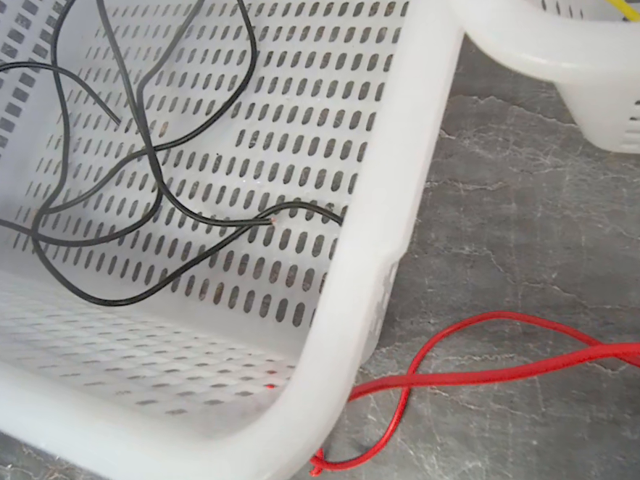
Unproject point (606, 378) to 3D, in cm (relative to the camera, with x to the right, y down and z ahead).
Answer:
(10.8, 4.9, 16.6)

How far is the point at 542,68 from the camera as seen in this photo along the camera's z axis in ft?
0.333

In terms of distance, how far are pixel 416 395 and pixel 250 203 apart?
0.130 meters

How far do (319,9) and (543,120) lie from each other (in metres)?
0.143

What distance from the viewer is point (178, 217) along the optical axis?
0.934 feet

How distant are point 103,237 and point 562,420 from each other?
254mm

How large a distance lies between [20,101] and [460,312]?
317 millimetres

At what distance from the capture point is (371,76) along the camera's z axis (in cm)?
25.6

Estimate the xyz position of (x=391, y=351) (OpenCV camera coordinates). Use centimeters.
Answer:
(3.3, 4.6, 21.0)

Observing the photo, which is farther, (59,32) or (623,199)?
(59,32)

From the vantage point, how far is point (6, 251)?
0.343 meters

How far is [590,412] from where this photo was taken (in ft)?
0.542

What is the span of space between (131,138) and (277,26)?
109 mm

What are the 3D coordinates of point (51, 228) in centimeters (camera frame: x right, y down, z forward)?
(-15.8, -0.5, 33.2)

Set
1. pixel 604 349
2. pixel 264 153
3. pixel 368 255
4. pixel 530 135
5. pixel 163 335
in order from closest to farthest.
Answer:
1. pixel 368 255
2. pixel 604 349
3. pixel 530 135
4. pixel 163 335
5. pixel 264 153

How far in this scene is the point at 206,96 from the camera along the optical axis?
11.99 inches

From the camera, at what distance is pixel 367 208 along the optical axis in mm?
116

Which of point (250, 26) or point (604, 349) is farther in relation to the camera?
point (250, 26)

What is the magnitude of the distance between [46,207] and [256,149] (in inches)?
5.18

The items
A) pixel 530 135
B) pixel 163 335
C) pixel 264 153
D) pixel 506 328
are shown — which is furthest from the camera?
pixel 264 153

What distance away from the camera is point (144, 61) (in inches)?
13.45

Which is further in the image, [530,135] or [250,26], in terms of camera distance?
[250,26]

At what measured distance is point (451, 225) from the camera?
0.215m
